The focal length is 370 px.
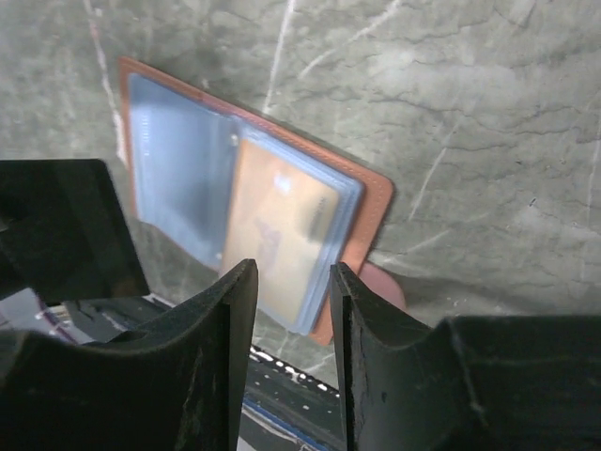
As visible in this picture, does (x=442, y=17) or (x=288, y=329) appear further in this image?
(x=288, y=329)

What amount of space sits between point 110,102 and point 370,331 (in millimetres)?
221

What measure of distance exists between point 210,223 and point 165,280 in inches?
3.86

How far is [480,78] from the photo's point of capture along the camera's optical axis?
0.369ft

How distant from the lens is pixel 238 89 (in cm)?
16.5

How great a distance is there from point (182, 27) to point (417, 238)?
0.14 metres

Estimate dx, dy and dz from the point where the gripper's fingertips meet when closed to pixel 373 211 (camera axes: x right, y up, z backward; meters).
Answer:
(0.030, 0.021, 0.000)

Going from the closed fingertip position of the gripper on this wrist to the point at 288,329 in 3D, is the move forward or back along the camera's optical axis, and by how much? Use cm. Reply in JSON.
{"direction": "forward", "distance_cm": 4.9}

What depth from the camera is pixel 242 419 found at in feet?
0.94

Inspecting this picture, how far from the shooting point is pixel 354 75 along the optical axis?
0.13m

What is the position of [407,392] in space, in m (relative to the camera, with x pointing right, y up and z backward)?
(0.014, -0.023, -0.051)

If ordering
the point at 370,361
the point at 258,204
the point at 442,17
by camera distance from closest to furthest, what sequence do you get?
the point at 370,361
the point at 442,17
the point at 258,204

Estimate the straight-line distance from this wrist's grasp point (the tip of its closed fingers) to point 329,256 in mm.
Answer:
20

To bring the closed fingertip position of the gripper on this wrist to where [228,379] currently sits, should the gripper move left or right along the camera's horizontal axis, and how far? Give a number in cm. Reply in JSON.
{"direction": "left", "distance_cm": 1.8}

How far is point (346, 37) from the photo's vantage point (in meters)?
0.13

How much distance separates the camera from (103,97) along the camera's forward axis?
22.5cm

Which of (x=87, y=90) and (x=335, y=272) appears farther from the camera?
(x=87, y=90)

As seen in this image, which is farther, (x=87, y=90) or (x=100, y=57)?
(x=87, y=90)

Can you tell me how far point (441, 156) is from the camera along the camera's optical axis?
0.13 meters

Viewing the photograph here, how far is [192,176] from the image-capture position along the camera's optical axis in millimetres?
197

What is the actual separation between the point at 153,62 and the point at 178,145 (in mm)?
45

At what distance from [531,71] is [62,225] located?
17.9 cm

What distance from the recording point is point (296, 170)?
6.11 inches

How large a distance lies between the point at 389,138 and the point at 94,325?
392 mm

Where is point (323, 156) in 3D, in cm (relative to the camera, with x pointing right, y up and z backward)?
(0.7, 2.7, -15.2)

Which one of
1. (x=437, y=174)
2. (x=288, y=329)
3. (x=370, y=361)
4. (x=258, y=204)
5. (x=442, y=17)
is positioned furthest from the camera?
(x=288, y=329)

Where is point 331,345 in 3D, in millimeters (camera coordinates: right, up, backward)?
(13, -67, -201)
